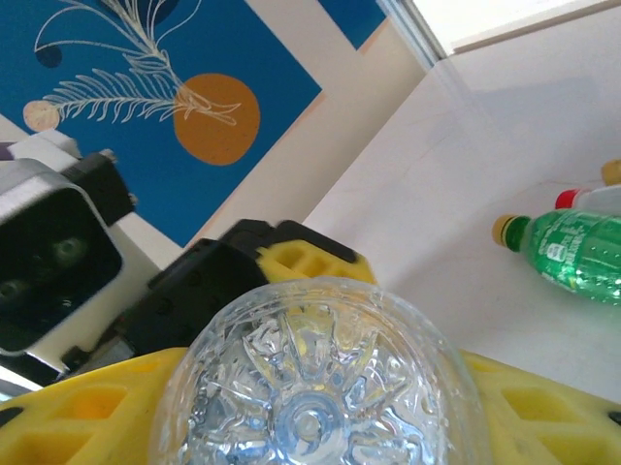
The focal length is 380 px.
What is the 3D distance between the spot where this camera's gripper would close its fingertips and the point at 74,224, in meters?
0.082

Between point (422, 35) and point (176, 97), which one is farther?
point (422, 35)

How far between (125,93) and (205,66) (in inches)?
5.56

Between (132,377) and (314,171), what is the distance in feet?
2.376

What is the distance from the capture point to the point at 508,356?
0.970ft

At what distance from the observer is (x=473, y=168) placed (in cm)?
47.8

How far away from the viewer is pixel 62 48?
58.2 centimetres

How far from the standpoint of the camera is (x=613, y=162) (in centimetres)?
30.5

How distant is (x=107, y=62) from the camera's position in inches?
23.89

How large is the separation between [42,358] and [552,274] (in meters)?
0.300

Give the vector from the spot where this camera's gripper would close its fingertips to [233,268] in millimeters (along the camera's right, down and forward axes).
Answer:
(-34, -18, 71)

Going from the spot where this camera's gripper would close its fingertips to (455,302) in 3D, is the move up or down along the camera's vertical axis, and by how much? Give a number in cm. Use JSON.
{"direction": "down", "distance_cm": 3.4}

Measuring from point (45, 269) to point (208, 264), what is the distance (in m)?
0.059

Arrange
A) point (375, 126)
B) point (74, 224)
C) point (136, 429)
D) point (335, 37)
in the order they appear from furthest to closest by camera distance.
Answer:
point (375, 126)
point (335, 37)
point (74, 224)
point (136, 429)

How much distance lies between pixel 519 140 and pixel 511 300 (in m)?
0.223

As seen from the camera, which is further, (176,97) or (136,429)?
(176,97)

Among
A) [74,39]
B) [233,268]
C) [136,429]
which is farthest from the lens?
[74,39]

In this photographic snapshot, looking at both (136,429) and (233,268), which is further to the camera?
(233,268)

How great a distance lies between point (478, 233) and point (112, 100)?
1.933 ft

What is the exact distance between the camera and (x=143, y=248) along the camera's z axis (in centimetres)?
68.6

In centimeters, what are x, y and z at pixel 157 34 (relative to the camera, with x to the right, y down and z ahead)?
(-25.0, -32.8, 62.5)

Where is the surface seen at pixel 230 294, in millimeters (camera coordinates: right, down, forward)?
(-34, 27, 164)

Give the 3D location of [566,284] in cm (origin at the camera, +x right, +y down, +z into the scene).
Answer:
(17.9, 3.6, 26.3)

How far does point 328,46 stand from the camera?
29.15 inches

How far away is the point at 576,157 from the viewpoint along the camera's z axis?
37.4 cm

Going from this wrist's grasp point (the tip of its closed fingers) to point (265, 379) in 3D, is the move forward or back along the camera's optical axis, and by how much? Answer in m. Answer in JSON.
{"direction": "back", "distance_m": 0.020}

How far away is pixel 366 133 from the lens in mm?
809
